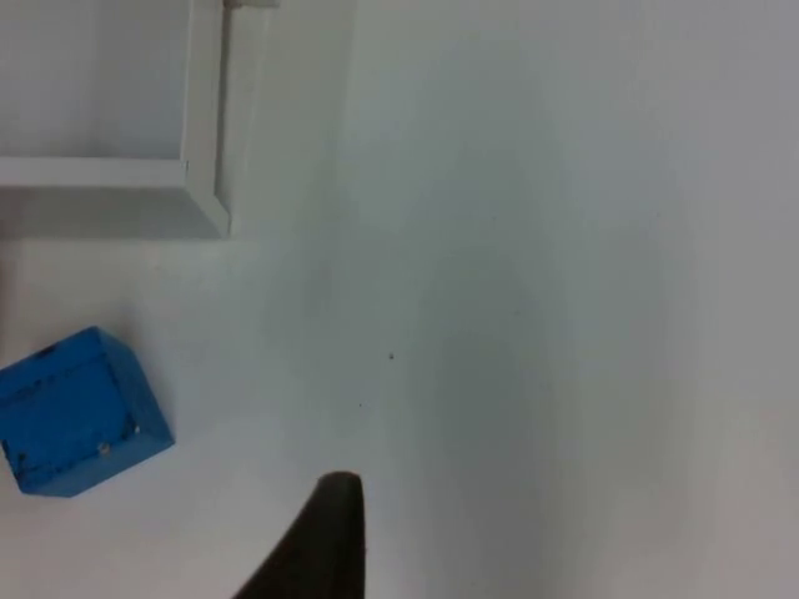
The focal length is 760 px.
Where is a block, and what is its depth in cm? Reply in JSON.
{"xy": [79, 413], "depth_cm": 30.0}
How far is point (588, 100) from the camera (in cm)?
38.9
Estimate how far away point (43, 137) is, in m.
0.381
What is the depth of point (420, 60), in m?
0.394
